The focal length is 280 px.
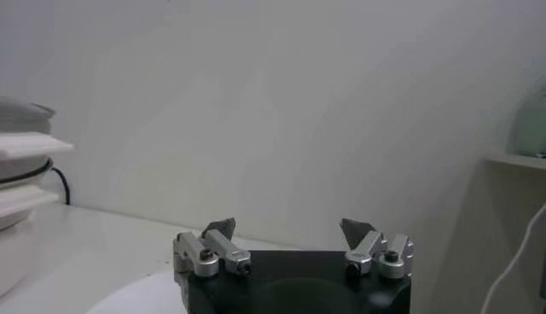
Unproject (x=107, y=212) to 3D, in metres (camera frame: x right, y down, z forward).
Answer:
(-0.375, 0.120, 0.618)

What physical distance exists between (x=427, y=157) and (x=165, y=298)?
560 millimetres

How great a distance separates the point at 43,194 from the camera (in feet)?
1.03

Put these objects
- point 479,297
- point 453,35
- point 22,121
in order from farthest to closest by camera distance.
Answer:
point 479,297 → point 453,35 → point 22,121

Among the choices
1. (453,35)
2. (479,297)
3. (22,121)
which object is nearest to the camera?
(22,121)

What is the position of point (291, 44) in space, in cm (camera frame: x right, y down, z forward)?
(3.1, -23.2, 57.0)

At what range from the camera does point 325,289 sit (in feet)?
0.43

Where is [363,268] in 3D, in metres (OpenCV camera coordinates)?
(0.046, 0.058, 0.146)

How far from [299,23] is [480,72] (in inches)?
15.19

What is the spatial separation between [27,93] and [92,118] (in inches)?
5.90

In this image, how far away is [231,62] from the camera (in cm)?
57.7

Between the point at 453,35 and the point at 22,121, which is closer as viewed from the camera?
the point at 22,121

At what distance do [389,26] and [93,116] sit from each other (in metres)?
0.65

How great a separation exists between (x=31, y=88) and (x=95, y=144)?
0.590 feet

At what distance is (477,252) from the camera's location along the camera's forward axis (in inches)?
24.89

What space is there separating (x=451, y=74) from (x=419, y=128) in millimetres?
125

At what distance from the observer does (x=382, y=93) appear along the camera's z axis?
58.0 cm

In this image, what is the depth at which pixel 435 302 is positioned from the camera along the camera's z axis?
25.75 inches

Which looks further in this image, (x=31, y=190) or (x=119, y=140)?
(x=119, y=140)

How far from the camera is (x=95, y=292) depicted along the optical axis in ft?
1.21

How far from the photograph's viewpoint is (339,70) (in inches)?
22.62

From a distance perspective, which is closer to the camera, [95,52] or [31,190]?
[31,190]

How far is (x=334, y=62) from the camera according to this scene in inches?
22.54
